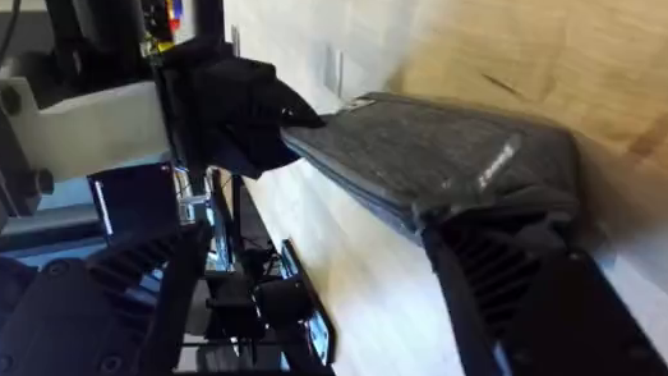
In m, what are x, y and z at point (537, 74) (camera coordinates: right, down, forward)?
(0.104, -0.058, 0.245)

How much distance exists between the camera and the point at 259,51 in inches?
29.07

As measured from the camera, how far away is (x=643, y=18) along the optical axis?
0.193 m

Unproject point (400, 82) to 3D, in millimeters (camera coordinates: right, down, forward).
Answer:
(52, -82, 370)

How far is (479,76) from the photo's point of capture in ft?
0.935

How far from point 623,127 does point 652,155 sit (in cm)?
1.7

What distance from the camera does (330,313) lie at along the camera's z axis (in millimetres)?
607

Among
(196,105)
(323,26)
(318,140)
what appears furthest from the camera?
(323,26)

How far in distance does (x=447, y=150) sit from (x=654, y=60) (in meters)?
0.088

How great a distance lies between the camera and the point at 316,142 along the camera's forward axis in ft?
0.963

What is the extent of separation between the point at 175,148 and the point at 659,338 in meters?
0.342

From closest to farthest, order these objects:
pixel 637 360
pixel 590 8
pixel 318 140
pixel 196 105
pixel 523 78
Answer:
pixel 637 360 → pixel 590 8 → pixel 523 78 → pixel 318 140 → pixel 196 105

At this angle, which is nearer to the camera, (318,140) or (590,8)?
(590,8)

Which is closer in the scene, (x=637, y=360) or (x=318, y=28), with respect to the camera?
(x=637, y=360)

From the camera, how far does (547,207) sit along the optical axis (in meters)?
0.217

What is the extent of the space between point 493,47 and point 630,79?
0.279 feet

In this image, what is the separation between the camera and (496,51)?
0.270 metres

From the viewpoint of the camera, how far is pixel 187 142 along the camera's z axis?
0.380 m

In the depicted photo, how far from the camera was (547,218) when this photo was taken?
22.1cm

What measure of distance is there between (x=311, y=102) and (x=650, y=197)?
1.335 feet

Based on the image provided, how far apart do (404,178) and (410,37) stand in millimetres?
168

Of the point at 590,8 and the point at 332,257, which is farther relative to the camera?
the point at 332,257

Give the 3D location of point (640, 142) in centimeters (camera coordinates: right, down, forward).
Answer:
(12.8, -1.9, 20.1)
